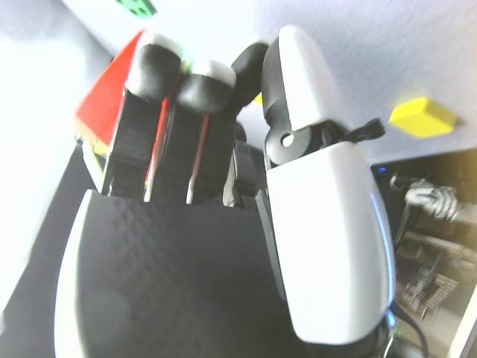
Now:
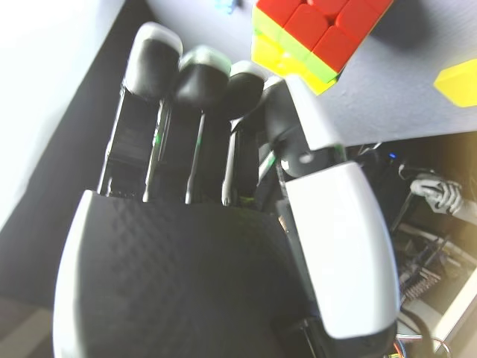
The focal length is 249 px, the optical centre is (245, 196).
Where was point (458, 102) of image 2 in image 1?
[417, 133]
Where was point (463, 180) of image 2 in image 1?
[456, 185]
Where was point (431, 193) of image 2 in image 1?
[427, 200]
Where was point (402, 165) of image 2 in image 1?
[394, 176]
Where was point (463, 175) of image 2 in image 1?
[454, 180]
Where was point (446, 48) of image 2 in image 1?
[392, 93]
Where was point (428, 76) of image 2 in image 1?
[385, 114]
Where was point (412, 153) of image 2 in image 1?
[401, 164]
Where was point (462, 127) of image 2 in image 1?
[429, 151]
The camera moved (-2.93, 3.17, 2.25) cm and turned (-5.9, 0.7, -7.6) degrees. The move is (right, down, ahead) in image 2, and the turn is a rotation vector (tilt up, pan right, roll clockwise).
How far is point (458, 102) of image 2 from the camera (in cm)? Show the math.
In image 1: (417, 133)
Lens distortion: too large to triangulate
Depth: about 29.7 cm
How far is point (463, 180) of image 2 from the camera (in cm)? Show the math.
In image 1: (456, 185)
Lens distortion: too large to triangulate
Depth: about 106.2 cm
